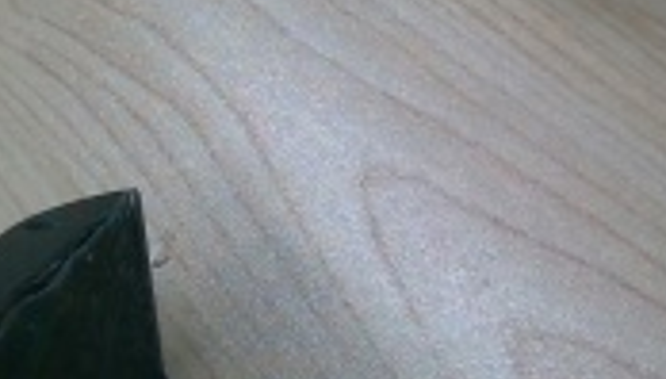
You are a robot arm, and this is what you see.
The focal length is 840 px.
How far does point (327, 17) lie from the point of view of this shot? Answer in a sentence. The z-distance from the camera to point (327, 17) is 12.0 centimeters.
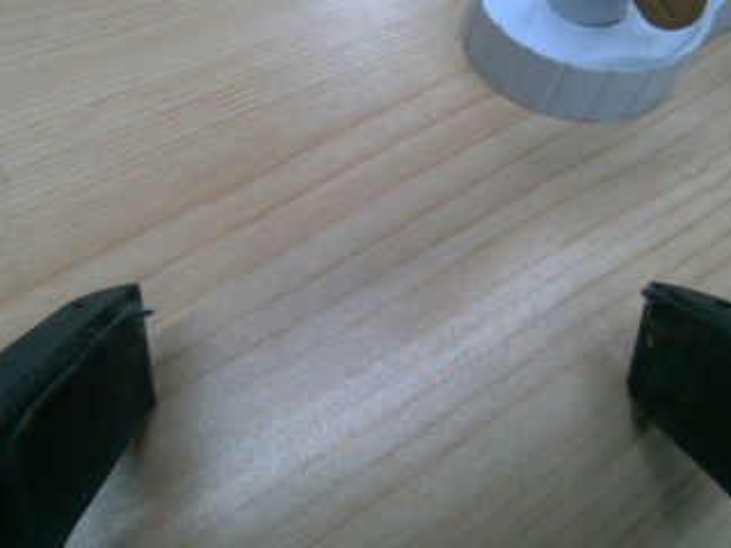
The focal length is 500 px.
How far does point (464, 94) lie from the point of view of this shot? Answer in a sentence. The z-distance from the camera to point (464, 94) is 13.2 centimeters.
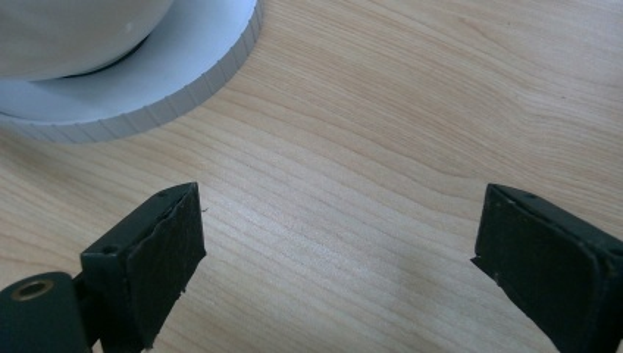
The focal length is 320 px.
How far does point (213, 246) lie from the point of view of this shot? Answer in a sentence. The z-distance from the camera to point (213, 246) is 13.1 centimeters.
